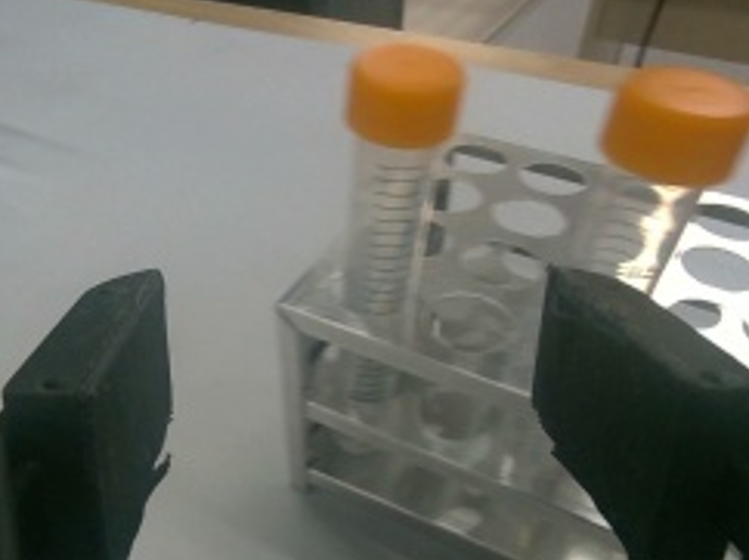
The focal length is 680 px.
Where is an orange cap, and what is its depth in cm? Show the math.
Location: (682, 116)
Edges: (613, 104), (742, 147)
Span in the image = √((742 - 613)² + (147 - 104)²) = 136 px
Real span ≈ 1.9 cm
Distance = focal length × real span / span in the image = 680 × 1.9 / 136 = 9.5 cm
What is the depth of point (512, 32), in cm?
244.3
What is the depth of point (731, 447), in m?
0.072
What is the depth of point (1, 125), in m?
0.388
